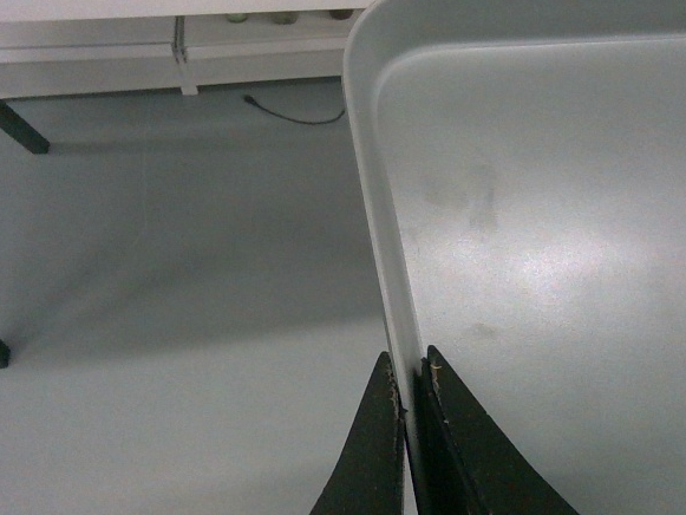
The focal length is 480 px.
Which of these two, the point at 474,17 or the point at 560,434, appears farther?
the point at 474,17

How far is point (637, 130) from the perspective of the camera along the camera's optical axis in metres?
0.133

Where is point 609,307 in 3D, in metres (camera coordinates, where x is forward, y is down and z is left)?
(0.110, 0.012, -0.063)

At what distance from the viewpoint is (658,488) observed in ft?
0.306

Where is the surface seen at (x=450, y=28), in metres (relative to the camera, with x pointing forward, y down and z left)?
(0.135, -0.066, -0.031)

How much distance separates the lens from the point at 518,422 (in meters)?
0.097

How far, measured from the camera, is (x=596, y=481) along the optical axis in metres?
0.094

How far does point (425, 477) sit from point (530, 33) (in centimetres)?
12.6

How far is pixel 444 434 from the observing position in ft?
0.250

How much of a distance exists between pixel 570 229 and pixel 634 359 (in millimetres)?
34

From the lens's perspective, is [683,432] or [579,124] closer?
[683,432]

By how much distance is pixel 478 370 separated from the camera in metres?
0.101

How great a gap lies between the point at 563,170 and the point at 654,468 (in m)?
0.074

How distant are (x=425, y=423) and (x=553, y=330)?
4.1 centimetres

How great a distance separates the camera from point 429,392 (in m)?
0.083

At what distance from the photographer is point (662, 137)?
0.434 ft

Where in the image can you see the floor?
(154, 323)
